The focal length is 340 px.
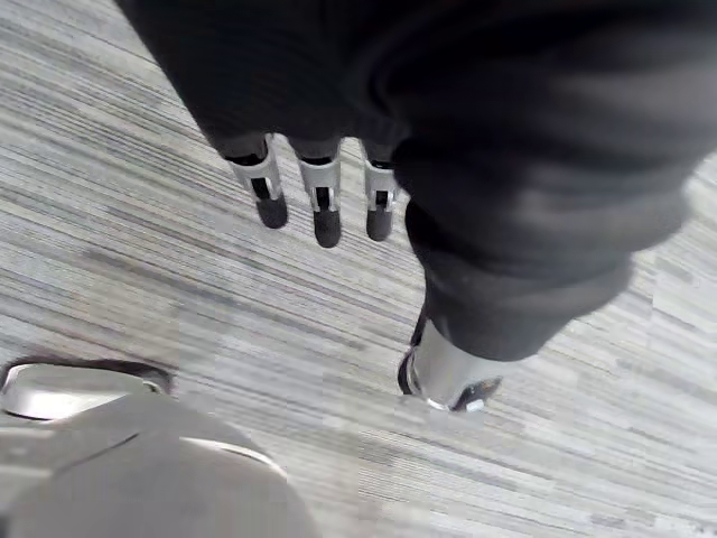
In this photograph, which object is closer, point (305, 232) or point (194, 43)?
point (194, 43)

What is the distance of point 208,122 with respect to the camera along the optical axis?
88 mm

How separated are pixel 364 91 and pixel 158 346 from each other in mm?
549

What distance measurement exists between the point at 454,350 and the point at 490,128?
0.067 metres

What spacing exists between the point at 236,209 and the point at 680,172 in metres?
0.559

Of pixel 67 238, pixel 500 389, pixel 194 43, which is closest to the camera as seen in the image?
pixel 194 43

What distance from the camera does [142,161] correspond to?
0.502 m

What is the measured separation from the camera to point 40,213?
0.465 metres

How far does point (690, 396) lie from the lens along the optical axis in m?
0.779

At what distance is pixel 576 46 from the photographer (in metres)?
0.042

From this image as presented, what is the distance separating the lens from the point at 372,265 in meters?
0.598

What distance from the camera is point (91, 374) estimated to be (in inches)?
18.38

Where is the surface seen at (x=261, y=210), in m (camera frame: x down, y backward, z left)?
(-0.040, -0.190, 0.061)

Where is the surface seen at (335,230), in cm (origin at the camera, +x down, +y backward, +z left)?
(-3.5, -23.2, 2.3)

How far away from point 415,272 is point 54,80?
0.626 m

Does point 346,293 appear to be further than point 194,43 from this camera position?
Yes

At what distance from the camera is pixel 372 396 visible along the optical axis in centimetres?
59.0

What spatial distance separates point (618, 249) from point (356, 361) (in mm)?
541

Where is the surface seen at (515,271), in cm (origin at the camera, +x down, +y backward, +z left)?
(-0.2, -7.1, -3.1)

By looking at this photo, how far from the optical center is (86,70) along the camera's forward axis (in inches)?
19.27

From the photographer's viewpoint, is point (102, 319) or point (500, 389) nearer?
point (102, 319)

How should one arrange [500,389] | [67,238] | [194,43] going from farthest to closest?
[500,389], [67,238], [194,43]

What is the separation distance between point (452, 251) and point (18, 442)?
0.295 meters
